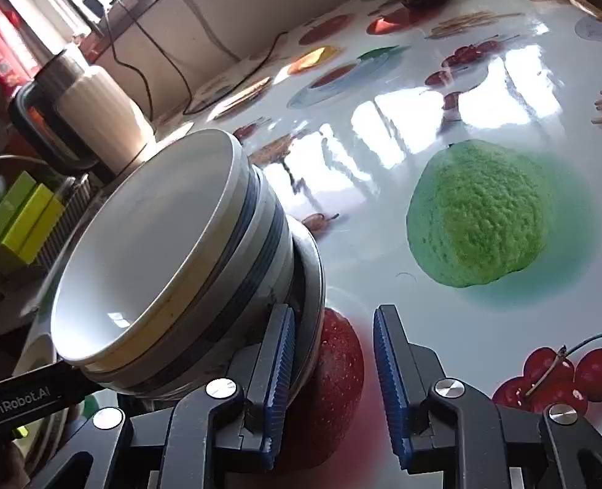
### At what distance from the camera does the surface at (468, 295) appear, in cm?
14

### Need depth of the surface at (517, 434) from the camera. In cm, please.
6

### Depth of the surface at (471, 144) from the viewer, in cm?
19

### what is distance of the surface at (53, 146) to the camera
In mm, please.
449

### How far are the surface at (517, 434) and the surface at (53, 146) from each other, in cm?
59

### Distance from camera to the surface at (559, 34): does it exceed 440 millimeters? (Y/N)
N

